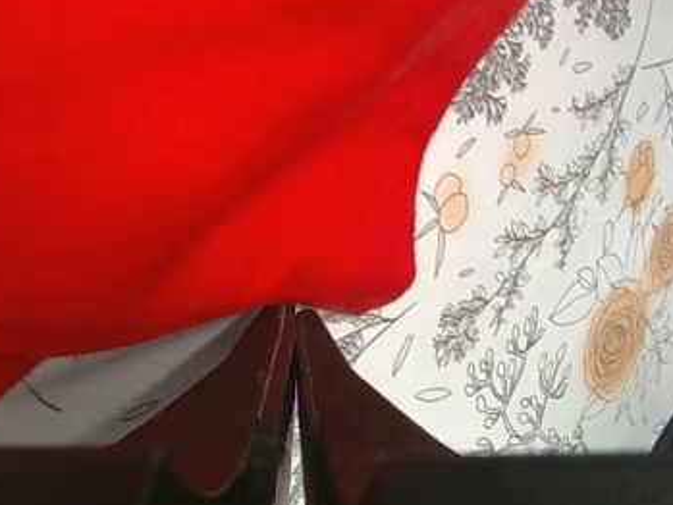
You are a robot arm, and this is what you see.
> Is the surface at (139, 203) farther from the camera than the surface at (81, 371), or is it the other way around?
The surface at (81, 371).
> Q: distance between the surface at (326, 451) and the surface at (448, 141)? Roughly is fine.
5 inches.
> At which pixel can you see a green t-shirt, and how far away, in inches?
I don't see the green t-shirt anywhere in the frame.
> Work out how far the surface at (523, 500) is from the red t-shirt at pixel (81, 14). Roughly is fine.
3 inches.
